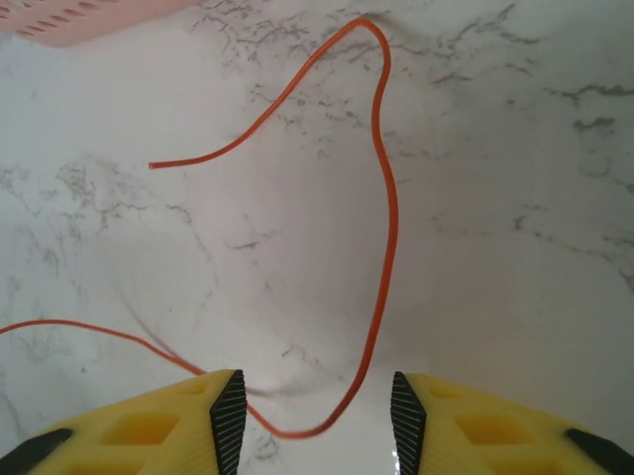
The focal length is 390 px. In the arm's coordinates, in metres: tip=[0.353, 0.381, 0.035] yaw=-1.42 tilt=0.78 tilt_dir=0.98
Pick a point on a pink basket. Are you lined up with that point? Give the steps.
Pink basket: pixel (57, 24)
Spot straight below the gripper: (366, 367)
Offset right in the image: about -0.148 m
Offset up in the image: about 0.141 m
Image right, in the arm's axes = (cos(yaw), sin(yaw)) = (cos(-1.42), sin(-1.42)) = (0.150, -0.989)
Image up, in the arm's axes = (-sin(yaw), cos(yaw)) = (0.989, 0.150)
Move = offset right * image right + offset up * image up = -0.148 * (0.150, -0.989) + 0.141 * (0.989, 0.150) = (0.117, 0.168) m
New position = tip + move = (0.353, 0.381) + (0.117, 0.168) = (0.470, 0.549) m
Distance to move = sqrt(0.117^2 + 0.168^2) = 0.205 m
Lined up (within 0.02 m)? 0.205 >= 0.02, so no
